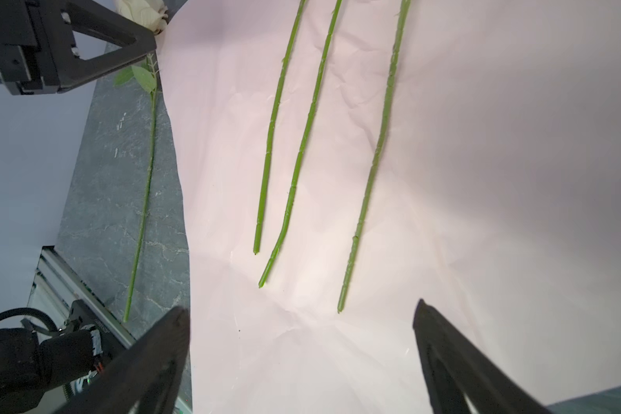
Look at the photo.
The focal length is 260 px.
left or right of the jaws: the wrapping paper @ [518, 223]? right
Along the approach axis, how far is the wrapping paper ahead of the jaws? 8.4cm
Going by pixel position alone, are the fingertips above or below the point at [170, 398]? above
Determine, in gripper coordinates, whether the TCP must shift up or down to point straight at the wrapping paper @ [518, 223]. down
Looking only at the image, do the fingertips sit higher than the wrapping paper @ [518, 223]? no
